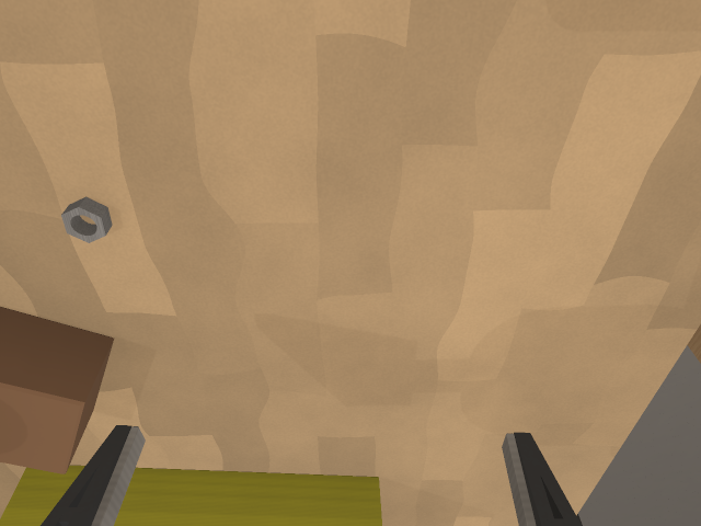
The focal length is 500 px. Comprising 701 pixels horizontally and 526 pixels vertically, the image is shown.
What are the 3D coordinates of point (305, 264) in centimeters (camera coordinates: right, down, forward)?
(-1.3, 0.0, 14.2)

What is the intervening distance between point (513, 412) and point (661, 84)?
124mm

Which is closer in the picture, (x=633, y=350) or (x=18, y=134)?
(x=18, y=134)

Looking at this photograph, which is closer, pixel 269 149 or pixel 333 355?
pixel 269 149

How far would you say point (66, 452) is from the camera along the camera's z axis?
0.503ft

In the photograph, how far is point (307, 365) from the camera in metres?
0.170

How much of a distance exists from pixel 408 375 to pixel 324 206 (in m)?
0.075

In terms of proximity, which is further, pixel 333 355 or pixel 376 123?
pixel 333 355

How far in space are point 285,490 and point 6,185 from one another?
152 mm

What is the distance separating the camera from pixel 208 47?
0.105m

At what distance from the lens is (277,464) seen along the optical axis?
8.23 inches

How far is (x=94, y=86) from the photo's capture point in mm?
109

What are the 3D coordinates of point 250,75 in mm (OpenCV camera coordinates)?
(-22, -41, 109)

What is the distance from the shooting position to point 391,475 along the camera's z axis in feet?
0.712

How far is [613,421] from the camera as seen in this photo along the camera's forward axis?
0.641 feet

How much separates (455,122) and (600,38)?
0.034 meters

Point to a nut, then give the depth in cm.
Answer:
[82, 226], 13.0 cm

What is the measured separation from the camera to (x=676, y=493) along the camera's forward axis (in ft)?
7.294
